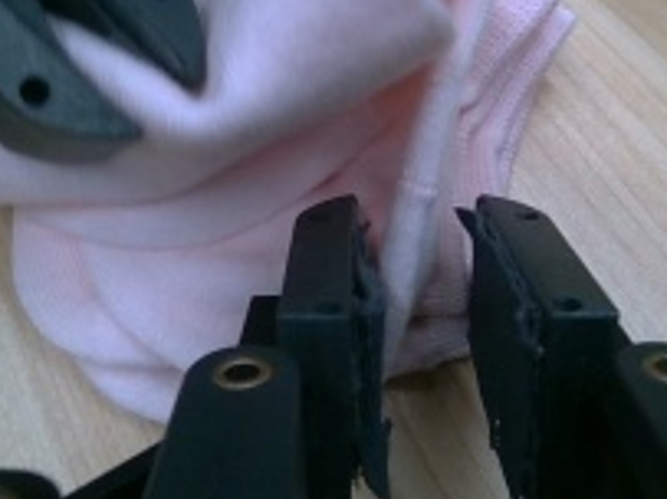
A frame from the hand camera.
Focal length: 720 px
So how far away from us is the spot at [379, 14] in this picture?
(a) 9 mm
(b) 19 mm
(c) 38 mm
(d) 76 mm
Answer: (d) 76 mm
Find the depth of the spot at [202, 224].
(a) 103 mm
(b) 164 mm
(c) 262 mm
(d) 65 mm
Answer: (a) 103 mm
distance from camera to the spot at [537, 490]?
(a) 539 mm
(b) 70 mm
(c) 273 mm
(d) 139 mm
Answer: (b) 70 mm
does the camera sit more than 180 mm from the spot at [287, 8]
(a) Yes
(b) No
Answer: (b) No
What is the depth value of the spot at [540, 241]?
(a) 80 mm
(b) 52 mm
Answer: (a) 80 mm
